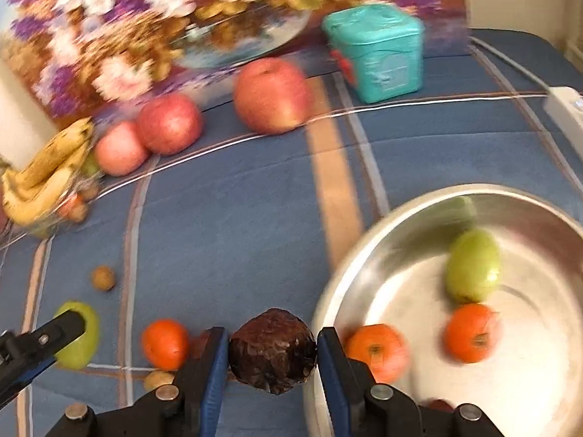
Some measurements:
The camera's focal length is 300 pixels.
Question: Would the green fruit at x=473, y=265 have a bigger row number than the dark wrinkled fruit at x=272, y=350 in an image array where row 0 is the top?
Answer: No

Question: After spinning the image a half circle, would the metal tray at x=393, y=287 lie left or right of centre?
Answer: Left

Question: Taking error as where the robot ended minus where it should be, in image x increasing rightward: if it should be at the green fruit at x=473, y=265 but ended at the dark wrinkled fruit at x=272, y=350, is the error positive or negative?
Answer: Negative

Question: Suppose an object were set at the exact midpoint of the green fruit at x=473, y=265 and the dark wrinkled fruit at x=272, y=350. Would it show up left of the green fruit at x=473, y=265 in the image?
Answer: Yes

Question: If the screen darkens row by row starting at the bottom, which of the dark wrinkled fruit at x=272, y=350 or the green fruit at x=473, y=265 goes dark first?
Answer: The dark wrinkled fruit

